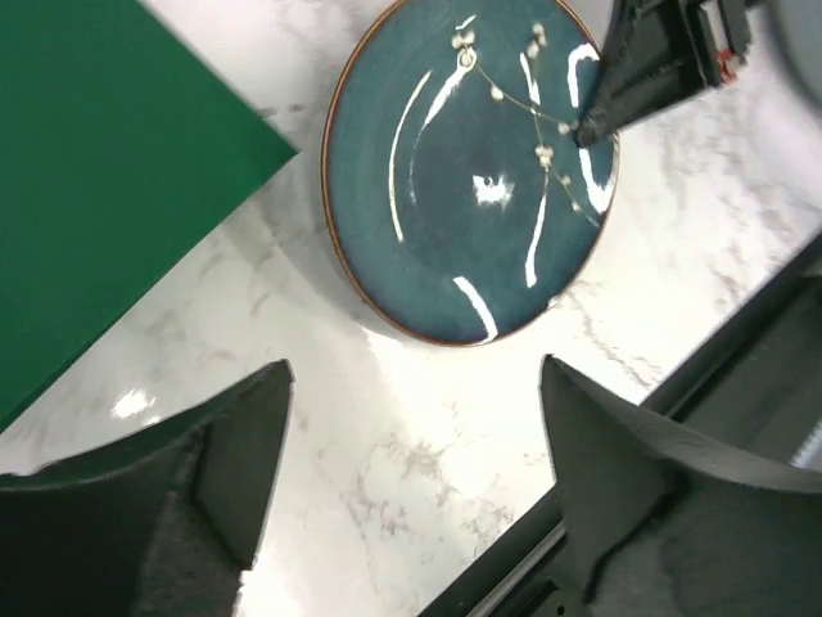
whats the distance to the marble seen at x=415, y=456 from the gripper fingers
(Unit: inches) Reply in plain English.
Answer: My estimate: 7.2 inches.
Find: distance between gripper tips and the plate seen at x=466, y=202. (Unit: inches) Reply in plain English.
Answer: Approximately 7.7 inches.
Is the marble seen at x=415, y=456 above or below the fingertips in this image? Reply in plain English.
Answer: The marble seen at x=415, y=456 appears below the fingertips in the image.
